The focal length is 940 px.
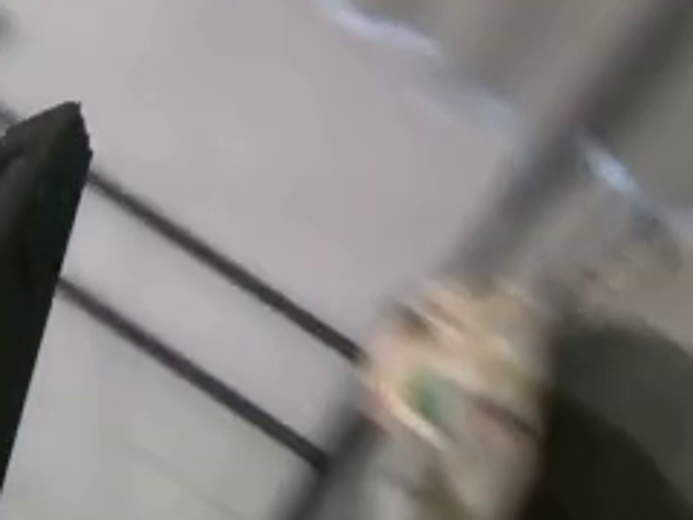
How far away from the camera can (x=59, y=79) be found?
4.132 ft

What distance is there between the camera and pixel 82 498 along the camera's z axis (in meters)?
1.009

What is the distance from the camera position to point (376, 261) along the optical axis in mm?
1278

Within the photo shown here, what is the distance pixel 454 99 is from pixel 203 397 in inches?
25.03

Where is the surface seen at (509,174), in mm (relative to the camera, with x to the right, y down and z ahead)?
(250, -133, 1428)

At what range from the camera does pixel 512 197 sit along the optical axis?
54.08 inches

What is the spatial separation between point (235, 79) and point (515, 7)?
423mm

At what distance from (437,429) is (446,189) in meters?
0.755

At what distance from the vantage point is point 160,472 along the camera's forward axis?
41.18 inches

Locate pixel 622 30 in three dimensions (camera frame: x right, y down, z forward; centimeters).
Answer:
(38.5, -32.1, 127.2)

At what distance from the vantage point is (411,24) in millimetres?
1482

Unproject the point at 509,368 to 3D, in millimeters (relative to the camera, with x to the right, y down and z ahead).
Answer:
(107, 69, 622)

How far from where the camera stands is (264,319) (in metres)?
1.176

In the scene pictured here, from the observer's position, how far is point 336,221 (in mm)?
1290

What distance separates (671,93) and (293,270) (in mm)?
600

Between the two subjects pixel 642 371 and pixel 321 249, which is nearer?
pixel 642 371

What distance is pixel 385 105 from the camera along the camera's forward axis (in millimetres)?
1417

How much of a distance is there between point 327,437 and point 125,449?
23.1cm

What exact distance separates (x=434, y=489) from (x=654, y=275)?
0.319 m
